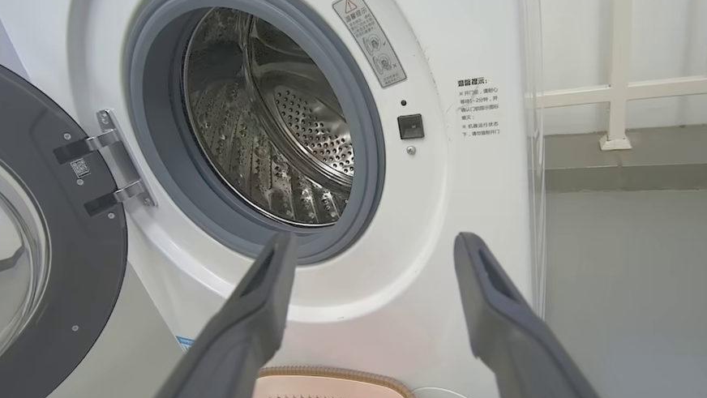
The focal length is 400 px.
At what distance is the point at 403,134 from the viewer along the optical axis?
1.109 ft

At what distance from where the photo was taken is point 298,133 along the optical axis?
0.755 meters

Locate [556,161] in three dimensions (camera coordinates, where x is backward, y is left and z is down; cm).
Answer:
(-94.6, -49.5, -9.0)

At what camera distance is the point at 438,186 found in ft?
1.138

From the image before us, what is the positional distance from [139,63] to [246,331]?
1.417ft

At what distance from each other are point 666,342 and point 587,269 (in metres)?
0.184

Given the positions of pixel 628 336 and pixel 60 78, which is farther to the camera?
pixel 628 336

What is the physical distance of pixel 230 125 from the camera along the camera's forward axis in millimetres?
688

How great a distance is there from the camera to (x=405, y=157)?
1.144 feet

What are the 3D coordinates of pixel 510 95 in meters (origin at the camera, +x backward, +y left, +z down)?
(-0.272, -0.111, -0.073)

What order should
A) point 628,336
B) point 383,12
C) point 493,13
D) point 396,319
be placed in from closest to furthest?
point 493,13, point 383,12, point 396,319, point 628,336

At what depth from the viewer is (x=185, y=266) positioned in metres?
0.544

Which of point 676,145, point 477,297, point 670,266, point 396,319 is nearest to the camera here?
point 477,297

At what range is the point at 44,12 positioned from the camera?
40.4 centimetres

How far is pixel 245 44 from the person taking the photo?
66.9cm

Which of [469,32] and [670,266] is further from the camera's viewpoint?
[670,266]

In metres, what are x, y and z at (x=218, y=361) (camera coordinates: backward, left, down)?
(-0.066, 0.022, 0.027)

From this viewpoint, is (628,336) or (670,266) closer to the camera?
(628,336)

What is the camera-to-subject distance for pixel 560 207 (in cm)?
91.6

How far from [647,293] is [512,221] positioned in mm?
520

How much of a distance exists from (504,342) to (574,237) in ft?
2.851

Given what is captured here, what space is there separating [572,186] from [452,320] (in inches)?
27.48

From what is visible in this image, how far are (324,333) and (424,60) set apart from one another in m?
0.341
